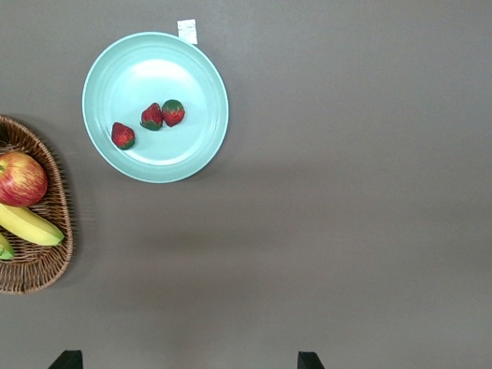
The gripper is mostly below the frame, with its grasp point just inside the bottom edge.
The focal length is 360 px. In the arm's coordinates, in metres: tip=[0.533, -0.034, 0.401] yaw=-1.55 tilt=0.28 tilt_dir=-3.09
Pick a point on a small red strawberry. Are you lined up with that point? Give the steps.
Small red strawberry: pixel (172, 110)
Where the gripper would land: (203, 168)
Gap right in the image ~ -0.041 m
Gap up in the image ~ 0.082 m
Image right, in the arm's axes = (cos(yaw), sin(yaw)) = (cos(-1.55), sin(-1.55)) = (0.021, -1.000)
Image up, in the arm's axes = (-sin(yaw), cos(yaw)) = (1.000, 0.021)
Move = gap right * image right + gap up * image up = -0.041 * (0.021, -1.000) + 0.082 * (1.000, 0.021) = (0.081, 0.043) m
New position = tip + move = (0.533, -0.034) + (0.081, 0.043) = (0.614, 0.009) m
Length of the move = sqrt(0.081**2 + 0.043**2) = 0.092 m
Lined up (within 0.02 m)? 0.092 >= 0.02, so no
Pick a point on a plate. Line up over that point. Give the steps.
Plate: pixel (148, 68)
Where the gripper would land: (203, 168)
Gap right in the image ~ -0.073 m
Gap up in the image ~ 0.136 m
Image right, in the arm's axes = (cos(yaw), sin(yaw)) = (cos(-1.55), sin(-1.55)) = (0.021, -1.000)
Image up, in the arm's axes = (-sin(yaw), cos(yaw)) = (1.000, 0.021)
Move = gap right * image right + gap up * image up = -0.073 * (0.021, -1.000) + 0.136 * (1.000, 0.021) = (0.134, 0.076) m
New position = tip + move = (0.533, -0.034) + (0.134, 0.076) = (0.667, 0.042) m
Length of the move = sqrt(0.134**2 + 0.076**2) = 0.154 m
Already lined up (within 0.02 m)? 0.154 >= 0.02, so no
